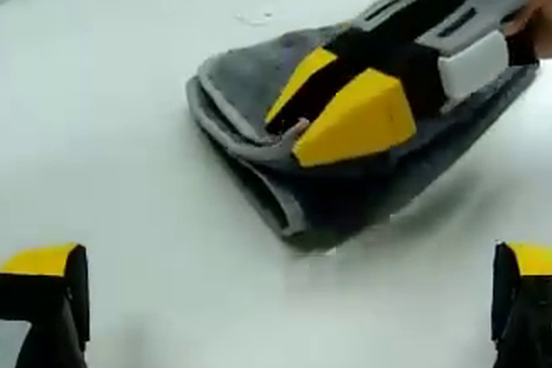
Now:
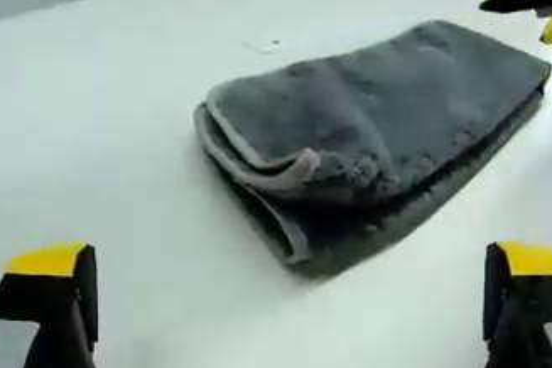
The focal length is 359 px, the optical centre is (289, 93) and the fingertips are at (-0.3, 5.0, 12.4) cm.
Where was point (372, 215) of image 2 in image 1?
[369, 185]
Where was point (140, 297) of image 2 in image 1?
[135, 278]
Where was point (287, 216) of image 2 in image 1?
[282, 187]
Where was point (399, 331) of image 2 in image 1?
[398, 304]
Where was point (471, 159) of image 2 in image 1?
[469, 128]
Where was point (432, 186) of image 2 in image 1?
[430, 155]
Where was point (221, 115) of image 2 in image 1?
[214, 88]
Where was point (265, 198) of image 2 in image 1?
[259, 170]
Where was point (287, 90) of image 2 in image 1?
[280, 60]
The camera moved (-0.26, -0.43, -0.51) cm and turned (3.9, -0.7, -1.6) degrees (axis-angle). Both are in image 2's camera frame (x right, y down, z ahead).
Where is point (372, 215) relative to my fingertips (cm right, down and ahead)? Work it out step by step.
Match in image 1: (369, 185)
Lens distortion: small
Without the rotation = (369, 185) rotated by (-3.9, 0.7, 1.6) degrees = (372, 214)
Disparity in y = 214 − 215 = -1 px, too small to triangulate
Depth by eye ≈ 18.1 cm
Right of the camera ≈ 4.5 cm
Down from the camera ≈ 6.6 cm
From the fingertips = (right, down, depth) − fingertips = (4.5, 6.6, 18.1) − (-0.3, 5.0, 12.4) = (4.8, 1.6, 5.7) cm
Is that point where the fingertips would close? no
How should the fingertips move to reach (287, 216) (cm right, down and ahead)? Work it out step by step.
Match in image 1: (282, 187)
Lens distortion: small
Without the rotation = (282, 187) rotated by (-3.9, 0.7, 1.6) degrees = (283, 213)
Disparity in x = 283 − 287 = -4 px, too small to triangulate
Depth by eye ≈ 16.9 cm
Right of the camera ≈ -0.1 cm
Down from the camera ≈ 6.1 cm
From the fingertips = (right, down, depth) − fingertips = (-0.1, 6.1, 16.9) − (-0.3, 5.0, 12.4) = (0.2, 1.1, 4.5) cm
Is that point where the fingertips would close? no
